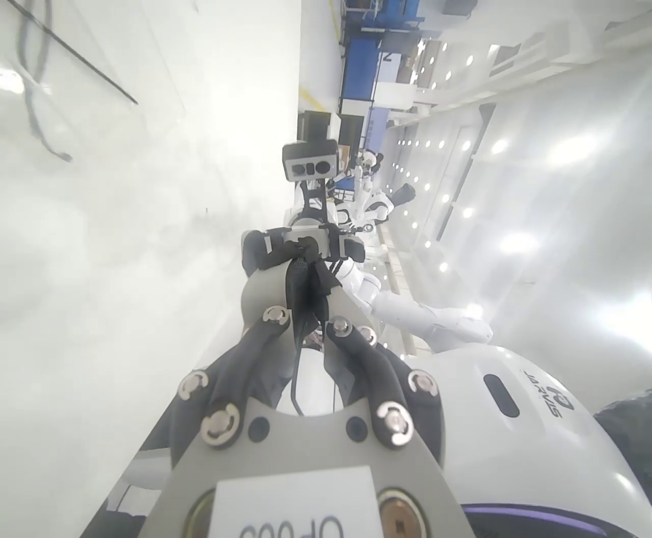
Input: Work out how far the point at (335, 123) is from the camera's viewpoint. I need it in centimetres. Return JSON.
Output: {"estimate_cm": 209}
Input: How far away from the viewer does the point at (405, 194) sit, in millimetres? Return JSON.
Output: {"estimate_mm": 2341}
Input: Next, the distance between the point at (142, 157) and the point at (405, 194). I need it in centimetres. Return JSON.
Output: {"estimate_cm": 249}
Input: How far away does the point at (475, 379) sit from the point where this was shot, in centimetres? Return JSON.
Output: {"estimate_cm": 39}
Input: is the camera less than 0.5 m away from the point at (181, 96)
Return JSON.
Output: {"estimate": true}
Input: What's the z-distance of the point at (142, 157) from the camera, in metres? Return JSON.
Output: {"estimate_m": 0.21}
